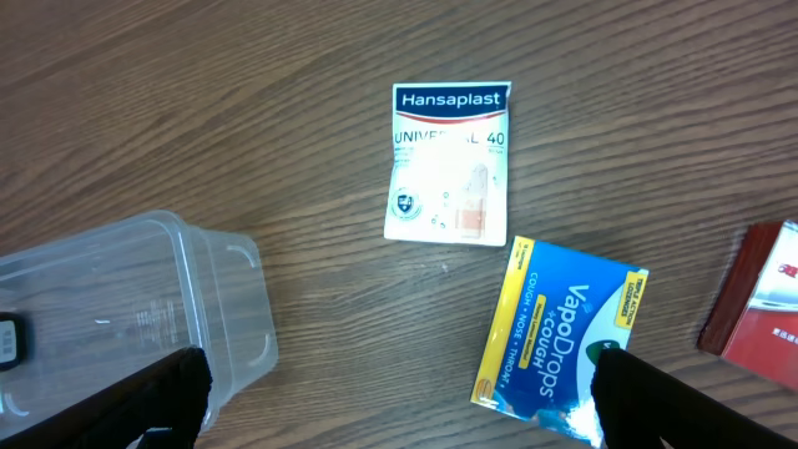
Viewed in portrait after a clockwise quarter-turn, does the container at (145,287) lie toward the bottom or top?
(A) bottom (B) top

B

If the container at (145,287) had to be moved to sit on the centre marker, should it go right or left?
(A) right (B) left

A

